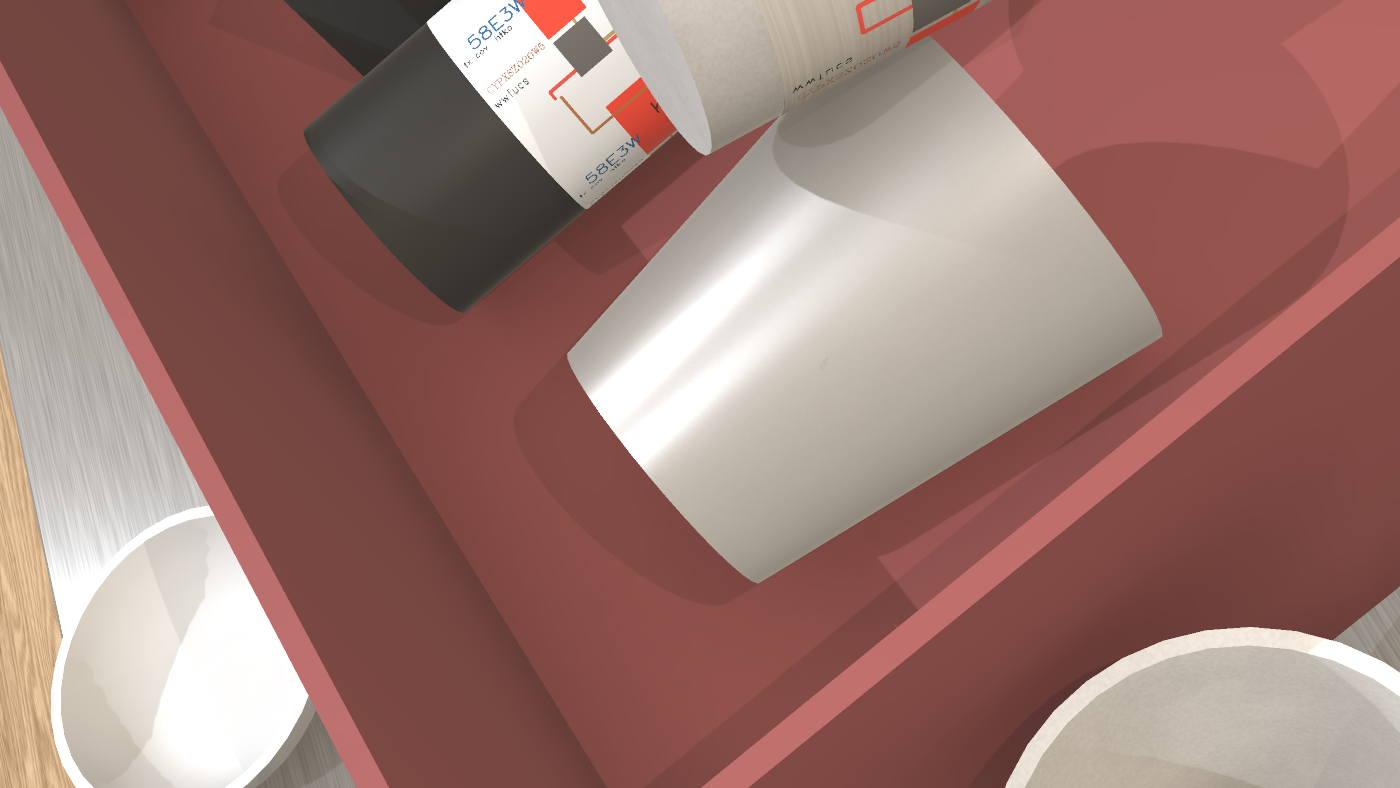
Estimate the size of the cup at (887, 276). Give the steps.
Physical span ≈ 9.7 cm
Edge pixels: (620, 440), (1056, 174)
Span in the image = √((1056 − 620)² + (440 − 174)²) = 511 px
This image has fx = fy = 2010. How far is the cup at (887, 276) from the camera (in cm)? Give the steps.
Distance from the camera = focal length × physical span ÷ span in the image = 2010 × 9.7 ÷ 511 = 38.2 cm
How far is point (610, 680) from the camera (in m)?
0.46
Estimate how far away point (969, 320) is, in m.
0.38
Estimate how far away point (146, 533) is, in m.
0.51
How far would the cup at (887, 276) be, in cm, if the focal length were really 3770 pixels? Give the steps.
Distance from the camera = focal length × physical span ÷ span in the image = 3770 × 9.7 ÷ 511 = 71.6 cm
